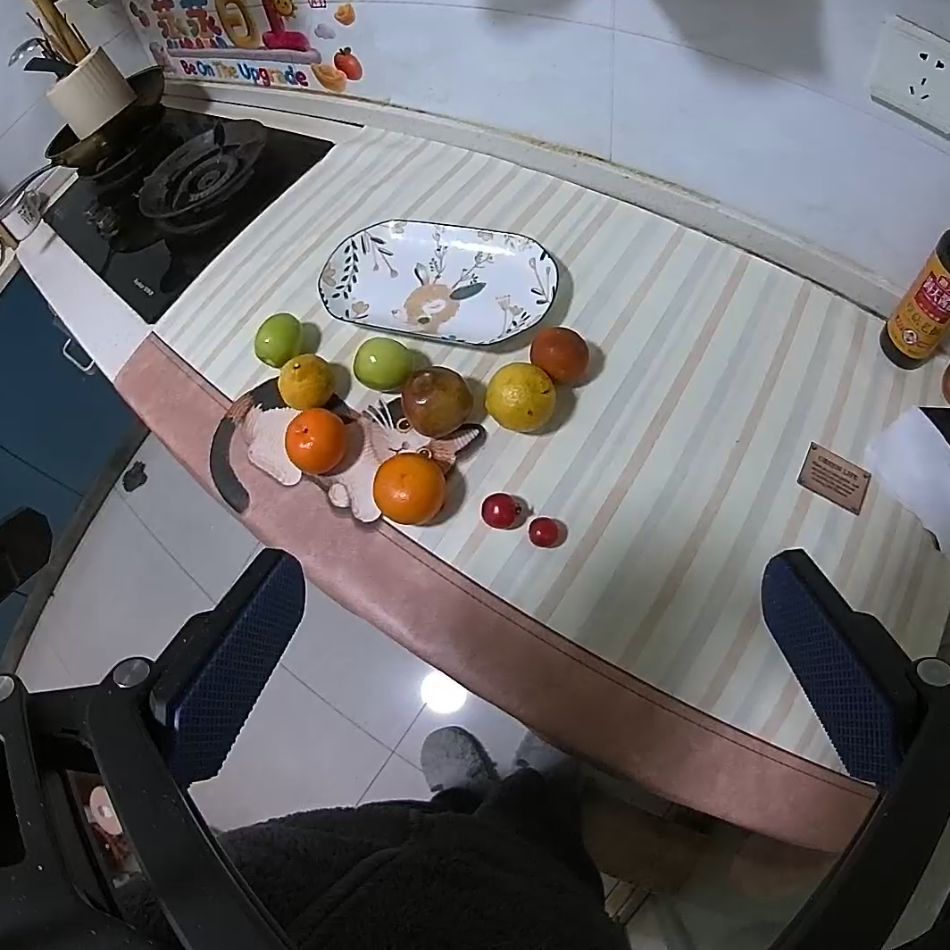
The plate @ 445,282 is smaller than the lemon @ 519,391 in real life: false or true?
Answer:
false
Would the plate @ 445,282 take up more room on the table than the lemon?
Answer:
yes
